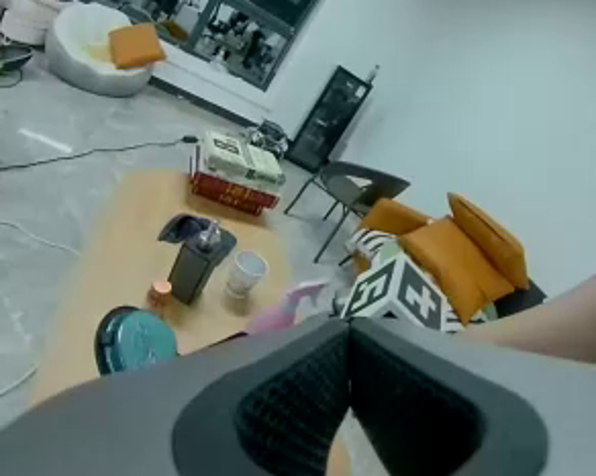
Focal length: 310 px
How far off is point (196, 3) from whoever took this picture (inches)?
96.2 inches

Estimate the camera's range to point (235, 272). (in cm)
66.5 centimeters

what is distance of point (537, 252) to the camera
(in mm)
1458 millimeters

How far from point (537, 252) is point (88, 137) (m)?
2.654 meters

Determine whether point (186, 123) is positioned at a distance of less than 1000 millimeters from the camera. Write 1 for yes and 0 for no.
0

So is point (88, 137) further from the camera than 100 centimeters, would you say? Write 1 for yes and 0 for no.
1

